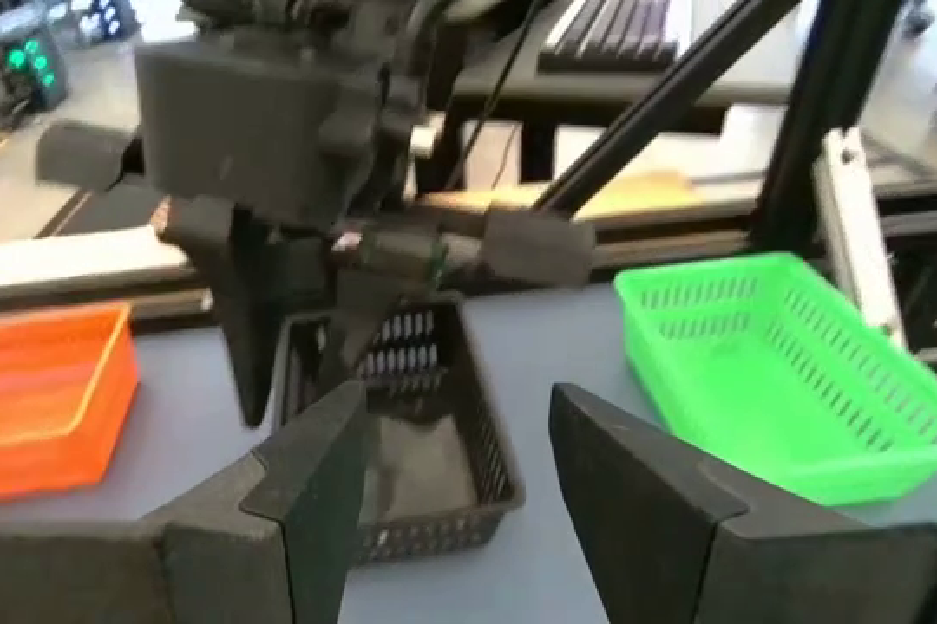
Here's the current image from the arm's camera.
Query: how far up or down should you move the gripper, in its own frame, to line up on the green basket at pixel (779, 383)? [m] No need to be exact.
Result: 0.10 m down
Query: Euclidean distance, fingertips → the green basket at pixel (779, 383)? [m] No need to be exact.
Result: 0.31 m
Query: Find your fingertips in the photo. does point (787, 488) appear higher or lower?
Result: lower
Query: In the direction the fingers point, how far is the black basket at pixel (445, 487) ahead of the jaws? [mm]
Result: 158 mm
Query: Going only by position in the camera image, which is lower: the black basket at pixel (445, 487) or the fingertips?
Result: the black basket at pixel (445, 487)
